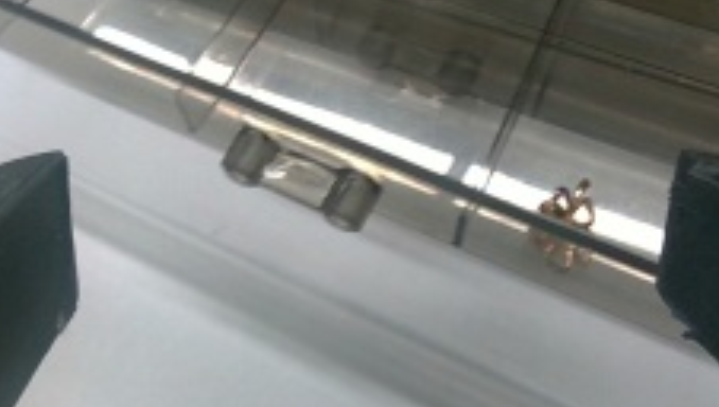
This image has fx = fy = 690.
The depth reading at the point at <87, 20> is 239 millimetres.
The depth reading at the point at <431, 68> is 209 millimetres.
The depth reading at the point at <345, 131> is 212 millimetres.
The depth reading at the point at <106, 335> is 185 millimetres.
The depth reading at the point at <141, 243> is 198 millimetres.
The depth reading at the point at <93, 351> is 183 millimetres.
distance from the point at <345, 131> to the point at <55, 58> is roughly 86 millimetres
